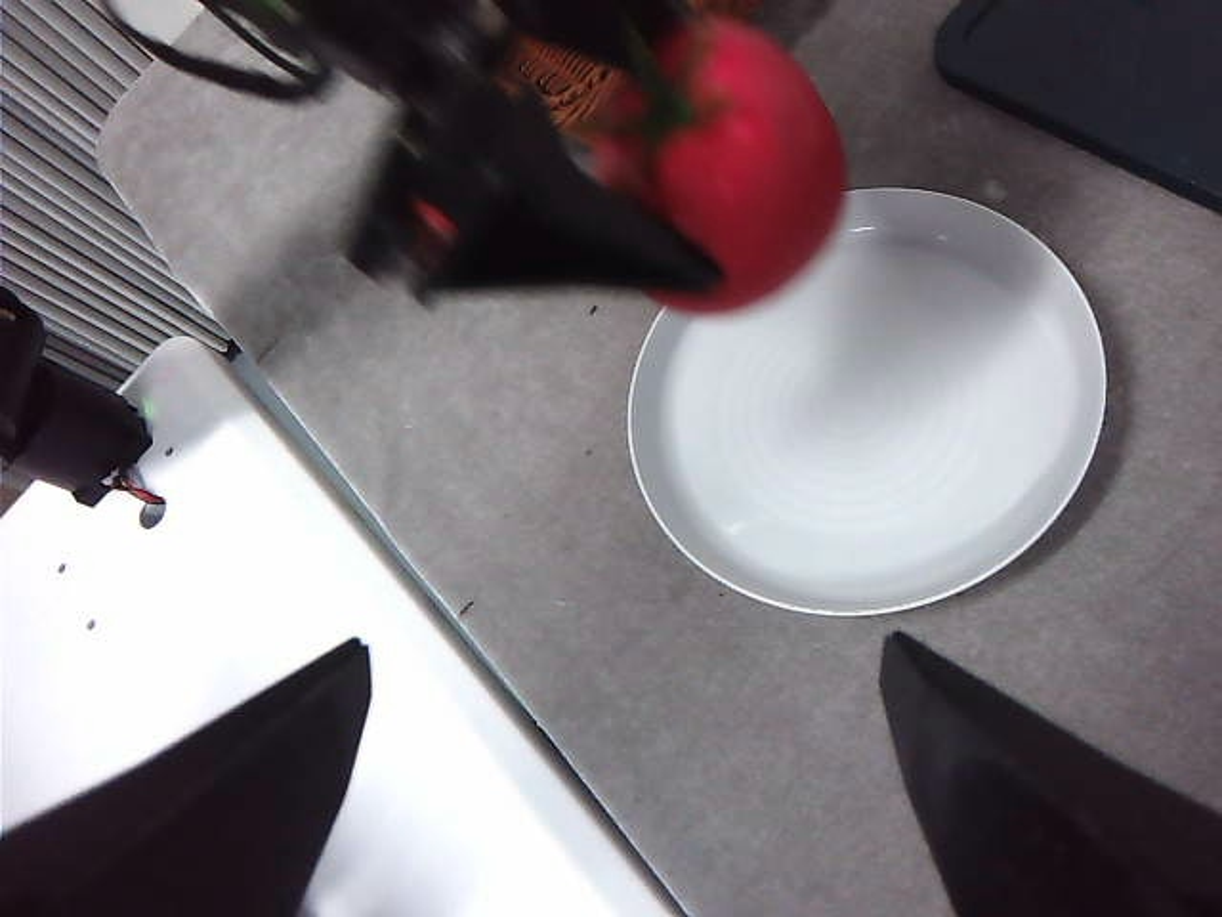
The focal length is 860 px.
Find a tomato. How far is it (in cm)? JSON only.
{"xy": [736, 163], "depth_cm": 22.5}
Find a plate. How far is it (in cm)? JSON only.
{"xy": [854, 444], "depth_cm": 35.1}
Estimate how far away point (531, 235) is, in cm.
22.8
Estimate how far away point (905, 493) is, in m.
0.336
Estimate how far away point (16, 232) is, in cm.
125.7
